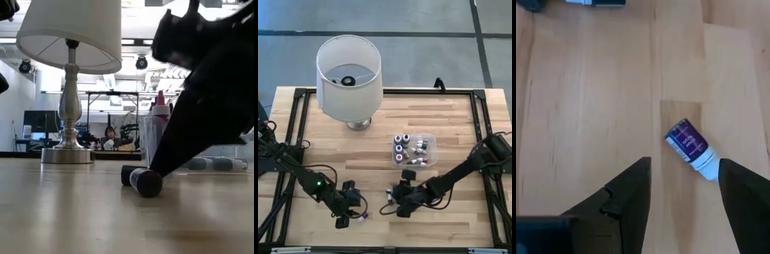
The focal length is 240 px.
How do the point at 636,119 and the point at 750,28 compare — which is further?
the point at 750,28

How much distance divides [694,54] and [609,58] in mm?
63

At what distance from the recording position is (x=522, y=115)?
14.7cm

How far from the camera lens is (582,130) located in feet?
0.492

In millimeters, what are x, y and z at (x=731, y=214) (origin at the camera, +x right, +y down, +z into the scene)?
(34, 34, 88)

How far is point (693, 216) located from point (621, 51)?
12.1 centimetres

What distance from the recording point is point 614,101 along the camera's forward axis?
0.158 m

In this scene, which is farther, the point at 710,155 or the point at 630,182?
the point at 710,155

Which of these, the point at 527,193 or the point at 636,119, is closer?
the point at 527,193

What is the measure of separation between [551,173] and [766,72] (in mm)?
175

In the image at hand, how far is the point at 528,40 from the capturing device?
15.9 centimetres

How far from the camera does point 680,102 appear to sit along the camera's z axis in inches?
6.51

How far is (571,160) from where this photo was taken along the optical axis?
0.144m

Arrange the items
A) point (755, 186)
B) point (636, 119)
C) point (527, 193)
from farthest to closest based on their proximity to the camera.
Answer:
1. point (636, 119)
2. point (527, 193)
3. point (755, 186)

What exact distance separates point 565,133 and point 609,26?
8.2cm

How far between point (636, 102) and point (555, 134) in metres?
0.053

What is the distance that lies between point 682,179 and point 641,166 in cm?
6.6

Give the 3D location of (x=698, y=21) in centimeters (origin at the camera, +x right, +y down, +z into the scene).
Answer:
(4.4, -8.5, 18.6)

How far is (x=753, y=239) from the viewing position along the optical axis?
0.071 metres

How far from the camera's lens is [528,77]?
0.153m

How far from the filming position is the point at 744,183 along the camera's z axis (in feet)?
0.251

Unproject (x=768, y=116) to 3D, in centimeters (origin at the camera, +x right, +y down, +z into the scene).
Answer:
(9.8, -0.8, 17.4)

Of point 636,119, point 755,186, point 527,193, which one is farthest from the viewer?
point 636,119
